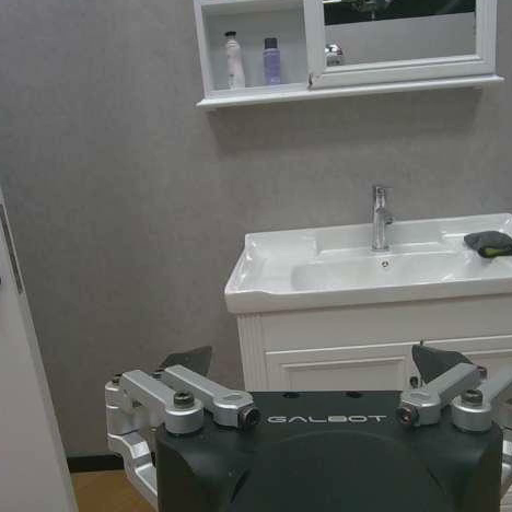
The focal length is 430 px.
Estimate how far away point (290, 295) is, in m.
0.865
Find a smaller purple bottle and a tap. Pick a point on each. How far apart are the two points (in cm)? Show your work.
Smaller purple bottle: at (272, 58), depth ≈ 112.0 cm
Tap: at (382, 216), depth ≈ 120.6 cm
Offset across the image ≈ 50.5 cm
Depth offset = 120.6 - 112.0 = 8.6 cm
Straight-line distance = √(offset across the image² + depth offset²) = √(50.5² + 8.6²) = 51.2 cm
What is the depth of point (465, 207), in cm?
129.1
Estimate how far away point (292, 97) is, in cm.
110.7
